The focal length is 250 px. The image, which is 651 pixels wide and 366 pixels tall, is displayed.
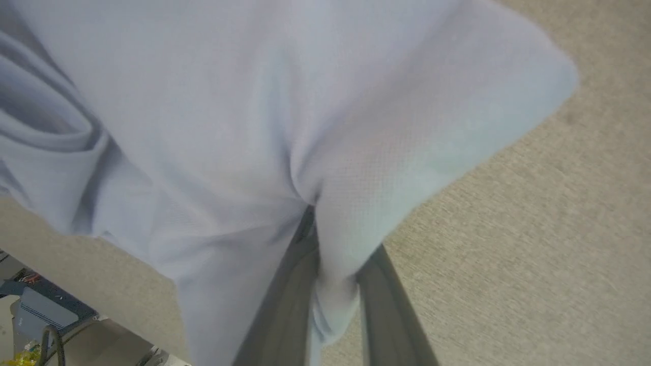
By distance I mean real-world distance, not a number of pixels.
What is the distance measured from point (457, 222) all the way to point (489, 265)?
28 millimetres

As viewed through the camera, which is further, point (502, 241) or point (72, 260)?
point (72, 260)

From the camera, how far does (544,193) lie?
0.12 metres

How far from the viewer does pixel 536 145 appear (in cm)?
11.5

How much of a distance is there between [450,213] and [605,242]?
84 millimetres

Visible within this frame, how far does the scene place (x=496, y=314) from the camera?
0.416 ft

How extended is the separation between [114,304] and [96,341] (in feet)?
0.70

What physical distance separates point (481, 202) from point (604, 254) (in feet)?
0.24

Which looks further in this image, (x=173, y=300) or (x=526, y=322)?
(x=173, y=300)

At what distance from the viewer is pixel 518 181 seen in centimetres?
11.6

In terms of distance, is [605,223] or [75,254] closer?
[605,223]

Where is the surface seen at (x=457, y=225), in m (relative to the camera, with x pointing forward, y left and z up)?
(0.120, -0.063, -0.021)

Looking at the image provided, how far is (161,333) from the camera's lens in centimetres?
16.2

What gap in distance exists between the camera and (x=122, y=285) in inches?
6.15

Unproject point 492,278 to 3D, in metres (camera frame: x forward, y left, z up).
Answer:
(0.124, -0.083, -0.048)

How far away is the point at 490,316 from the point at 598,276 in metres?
0.06

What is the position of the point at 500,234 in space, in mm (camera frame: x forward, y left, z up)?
(120, -84, -25)

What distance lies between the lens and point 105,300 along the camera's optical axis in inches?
6.33

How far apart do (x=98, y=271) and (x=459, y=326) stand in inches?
8.49

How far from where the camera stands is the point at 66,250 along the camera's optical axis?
0.508 ft

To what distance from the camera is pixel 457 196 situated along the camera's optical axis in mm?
118
